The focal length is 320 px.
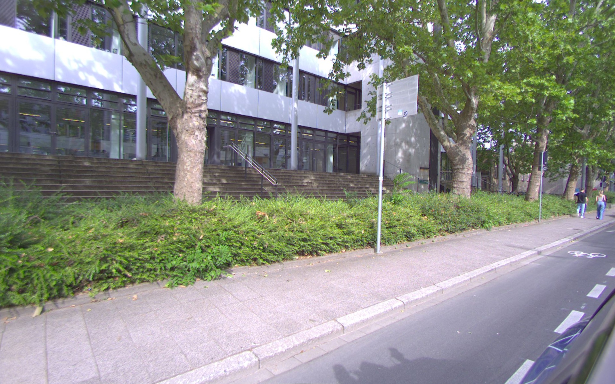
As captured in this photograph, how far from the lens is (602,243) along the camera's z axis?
9518 millimetres

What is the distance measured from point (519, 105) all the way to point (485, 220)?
1105 centimetres

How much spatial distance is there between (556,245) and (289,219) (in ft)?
26.2

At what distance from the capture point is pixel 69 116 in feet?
76.5

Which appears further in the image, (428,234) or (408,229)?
(428,234)

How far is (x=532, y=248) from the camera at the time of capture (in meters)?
8.03

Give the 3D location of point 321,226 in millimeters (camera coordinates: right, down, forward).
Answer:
(347, 720, 6200)

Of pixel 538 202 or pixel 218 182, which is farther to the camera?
pixel 538 202

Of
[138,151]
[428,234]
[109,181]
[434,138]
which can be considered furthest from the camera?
[434,138]

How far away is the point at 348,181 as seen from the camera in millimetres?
17762

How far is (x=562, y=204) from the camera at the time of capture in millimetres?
18575

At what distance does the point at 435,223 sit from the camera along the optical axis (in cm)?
879

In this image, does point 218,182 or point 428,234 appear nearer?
point 428,234

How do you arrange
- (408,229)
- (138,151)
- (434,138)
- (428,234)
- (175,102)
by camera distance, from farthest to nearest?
1. (434,138)
2. (138,151)
3. (428,234)
4. (408,229)
5. (175,102)

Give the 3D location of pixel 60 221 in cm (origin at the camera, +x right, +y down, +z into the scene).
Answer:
(-342, 45, 448)

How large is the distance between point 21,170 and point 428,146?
75.2 feet

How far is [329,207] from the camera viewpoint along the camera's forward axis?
7382 mm

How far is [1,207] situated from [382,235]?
20.9ft

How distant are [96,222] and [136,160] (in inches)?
319

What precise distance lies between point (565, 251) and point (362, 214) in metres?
5.61

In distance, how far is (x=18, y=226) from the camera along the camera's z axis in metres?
3.34

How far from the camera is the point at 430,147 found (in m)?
24.0

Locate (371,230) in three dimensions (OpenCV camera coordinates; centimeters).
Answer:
(150, 89, 700)
